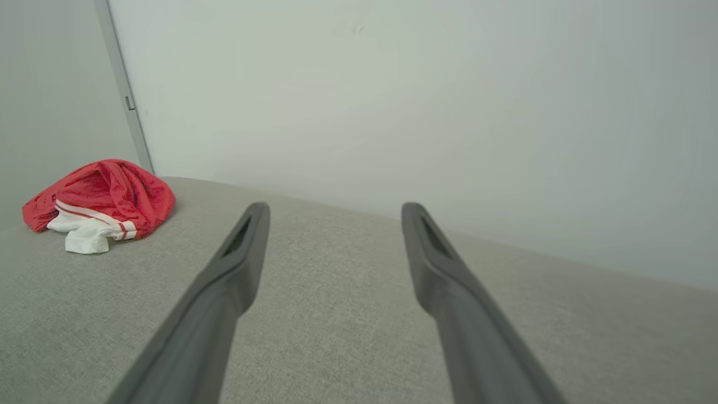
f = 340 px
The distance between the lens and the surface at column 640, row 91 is 44.1 centimetres.
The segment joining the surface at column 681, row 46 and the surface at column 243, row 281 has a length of 57.0 centimetres.
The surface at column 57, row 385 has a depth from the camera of 22.0 centimetres.
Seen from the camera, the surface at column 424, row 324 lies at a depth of 28.3 centimetres.
